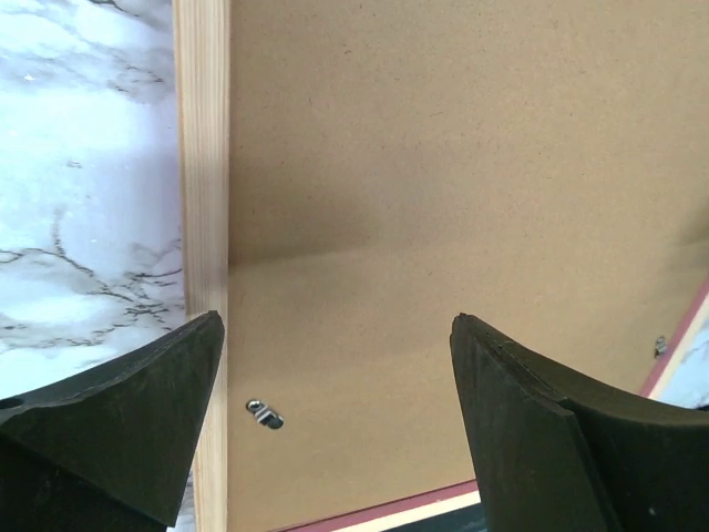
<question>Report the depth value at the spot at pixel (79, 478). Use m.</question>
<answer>Approximately 0.071 m</answer>
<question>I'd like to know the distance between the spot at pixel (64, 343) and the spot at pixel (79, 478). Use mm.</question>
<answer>Approximately 120 mm</answer>
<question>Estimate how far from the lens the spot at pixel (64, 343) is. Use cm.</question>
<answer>Approximately 16.9 cm</answer>
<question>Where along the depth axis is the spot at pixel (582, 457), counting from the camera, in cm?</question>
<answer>Approximately 6.6 cm</answer>
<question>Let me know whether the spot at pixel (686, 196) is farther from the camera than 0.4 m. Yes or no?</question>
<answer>No</answer>
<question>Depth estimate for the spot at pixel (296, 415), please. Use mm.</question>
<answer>Approximately 216 mm</answer>
